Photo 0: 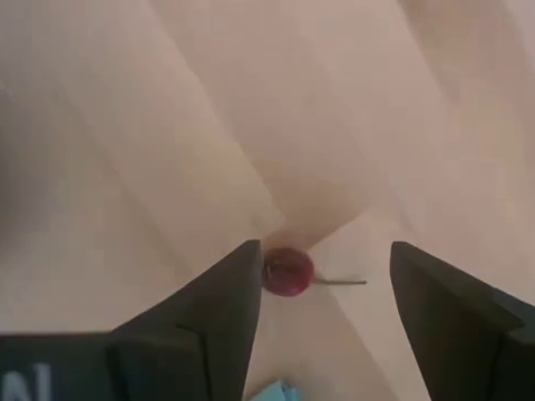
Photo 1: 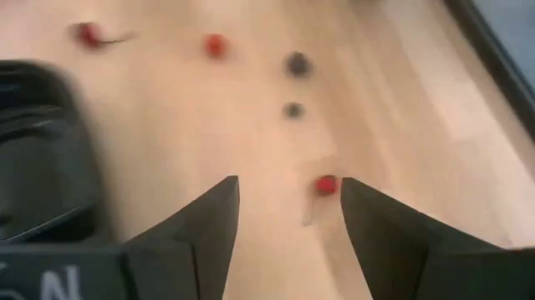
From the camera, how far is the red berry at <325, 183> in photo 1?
0.255 m
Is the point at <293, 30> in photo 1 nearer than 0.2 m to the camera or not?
No
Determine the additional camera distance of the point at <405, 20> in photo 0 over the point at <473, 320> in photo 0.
0.096 m
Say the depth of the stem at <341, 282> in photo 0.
0.169 m
